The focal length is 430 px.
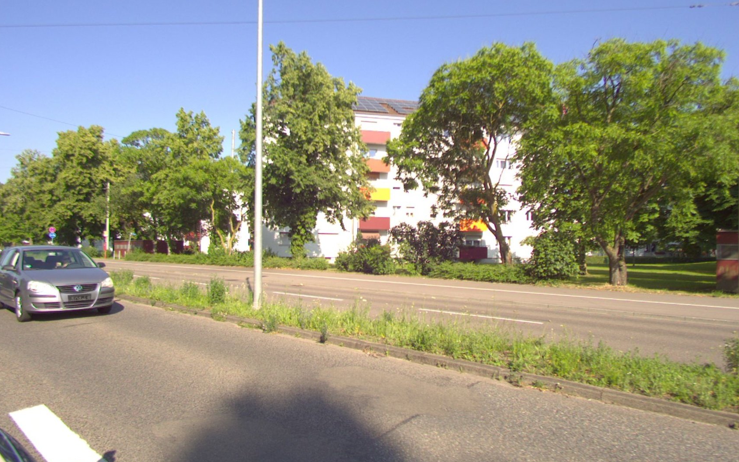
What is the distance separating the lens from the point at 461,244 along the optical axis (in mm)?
22875

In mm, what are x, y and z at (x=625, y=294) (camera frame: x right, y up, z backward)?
(7772, -1869, -13303)

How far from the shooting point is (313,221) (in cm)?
2703

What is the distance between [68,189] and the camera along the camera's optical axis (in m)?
55.6

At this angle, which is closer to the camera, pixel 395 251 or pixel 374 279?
pixel 374 279

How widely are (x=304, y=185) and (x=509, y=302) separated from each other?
1519cm

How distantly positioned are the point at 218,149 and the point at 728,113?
110 feet

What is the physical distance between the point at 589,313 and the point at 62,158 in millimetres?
69277

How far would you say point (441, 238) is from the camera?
73.4 ft

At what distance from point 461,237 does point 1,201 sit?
84869 millimetres

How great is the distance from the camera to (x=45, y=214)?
5462cm

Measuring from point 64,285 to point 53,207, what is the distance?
57781 mm

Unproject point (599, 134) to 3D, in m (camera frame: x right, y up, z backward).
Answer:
(7.54, 3.09, -14.45)

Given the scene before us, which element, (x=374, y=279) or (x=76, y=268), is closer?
(x=76, y=268)

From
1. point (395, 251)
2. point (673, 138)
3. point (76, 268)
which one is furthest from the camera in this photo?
point (395, 251)

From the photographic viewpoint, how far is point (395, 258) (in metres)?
22.2

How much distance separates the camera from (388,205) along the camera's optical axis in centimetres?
4229

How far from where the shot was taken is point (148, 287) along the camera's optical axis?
37.7 feet

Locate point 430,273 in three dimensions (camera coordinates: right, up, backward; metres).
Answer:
(2.89, -1.99, -20.66)

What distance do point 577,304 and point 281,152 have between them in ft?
58.7

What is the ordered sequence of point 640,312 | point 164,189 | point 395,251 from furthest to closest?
point 164,189
point 395,251
point 640,312

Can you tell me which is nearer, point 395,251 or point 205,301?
point 205,301

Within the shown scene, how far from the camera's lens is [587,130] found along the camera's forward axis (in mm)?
15122
